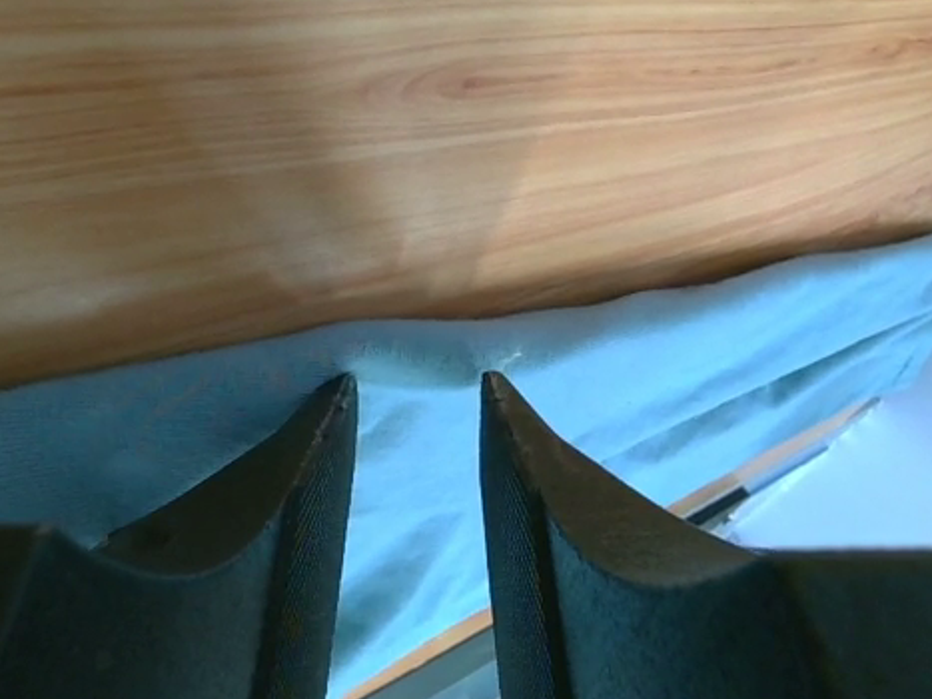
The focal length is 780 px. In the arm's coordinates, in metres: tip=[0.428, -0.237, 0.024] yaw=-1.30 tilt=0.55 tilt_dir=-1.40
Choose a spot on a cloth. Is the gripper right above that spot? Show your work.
Cloth: at (671, 384)
Where the gripper would land: (399, 363)
Gap right in the image ~ 0.092 m
Gap up in the image ~ -0.080 m
Image right, in the arm's axes = (cos(yaw), sin(yaw)) = (cos(-1.30), sin(-1.30)) = (0.267, -0.964)
Image up, in the arm's axes = (-sin(yaw), cos(yaw)) = (0.964, 0.267)
Move = gap right * image right + gap up * image up = 0.092 * (0.267, -0.964) + (-0.080) * (0.964, 0.267) = (-0.053, -0.110) m
Target = tip + move = (0.428, -0.237) + (-0.053, -0.110) = (0.375, -0.347) m
Distance to move = sqrt((-0.053)**2 + (-0.110)**2) = 0.122 m
Lined up (within 0.02 m)? 0.122 >= 0.02, so no
